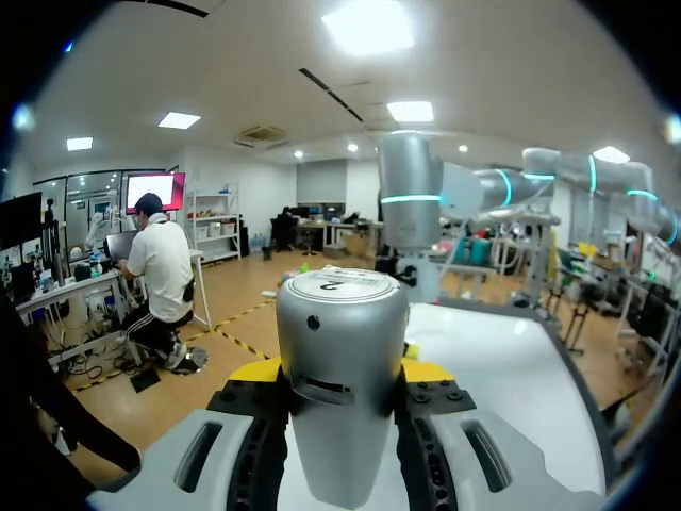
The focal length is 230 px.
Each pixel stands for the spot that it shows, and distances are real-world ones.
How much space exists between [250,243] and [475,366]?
549.4 cm

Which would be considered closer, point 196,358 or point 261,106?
point 196,358

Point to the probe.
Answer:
(342,394)

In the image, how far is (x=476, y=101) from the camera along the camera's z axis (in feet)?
6.468

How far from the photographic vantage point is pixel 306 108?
2.679 metres

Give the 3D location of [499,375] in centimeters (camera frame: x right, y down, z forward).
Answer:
(31.3, 22.8, 34.0)

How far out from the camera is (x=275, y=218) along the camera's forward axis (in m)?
5.567

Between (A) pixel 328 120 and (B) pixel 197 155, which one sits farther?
(B) pixel 197 155

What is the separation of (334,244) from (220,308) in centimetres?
333.3

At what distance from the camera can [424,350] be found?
0.456 m

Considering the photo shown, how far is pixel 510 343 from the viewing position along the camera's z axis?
44.4 cm

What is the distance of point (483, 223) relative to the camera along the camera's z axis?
1423 mm

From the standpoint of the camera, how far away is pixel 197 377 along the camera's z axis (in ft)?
3.859

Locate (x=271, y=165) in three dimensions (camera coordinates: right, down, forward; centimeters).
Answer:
(-194.6, -257.4, 530.8)

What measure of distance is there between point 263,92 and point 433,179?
2941mm

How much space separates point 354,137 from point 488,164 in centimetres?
321.8

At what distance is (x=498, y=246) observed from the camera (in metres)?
4.149

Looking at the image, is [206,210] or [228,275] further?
[206,210]
